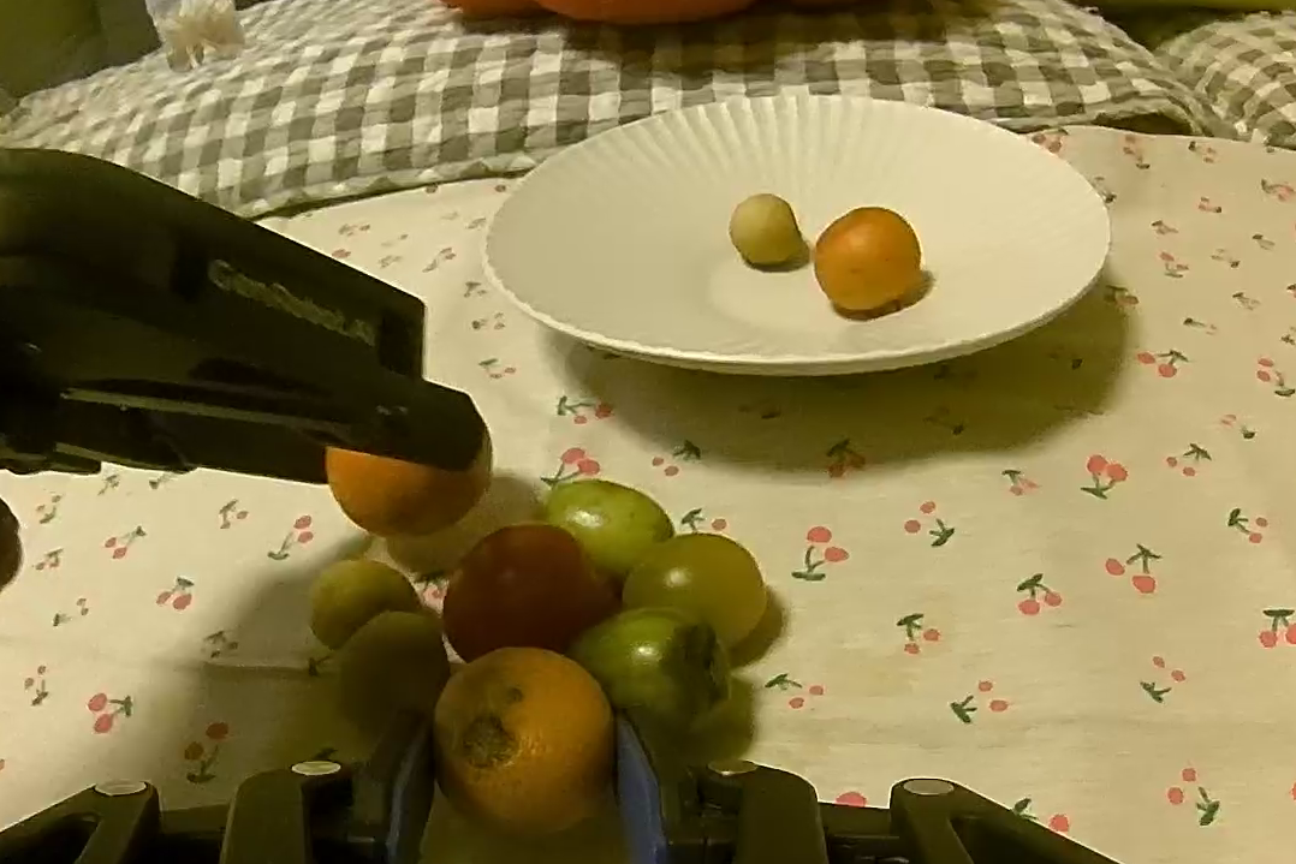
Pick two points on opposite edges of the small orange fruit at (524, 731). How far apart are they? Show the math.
Actual span ≈ 2.8 cm
Endpoints: (524, 648), (524, 835)
Span in the image = 835 - 648 = 187 px
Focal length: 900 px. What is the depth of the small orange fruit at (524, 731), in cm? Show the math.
Depth = focal length * actual span / span in the image = 900 * 2.8 / 187 = 13.5 cm
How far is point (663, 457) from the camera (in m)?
0.26
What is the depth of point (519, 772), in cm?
12.4
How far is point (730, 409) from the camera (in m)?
0.26
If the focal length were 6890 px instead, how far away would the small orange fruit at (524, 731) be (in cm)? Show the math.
Depth = focal length * actual span / span in the image = 6890 * 2.8 / 187 = 103.2 cm
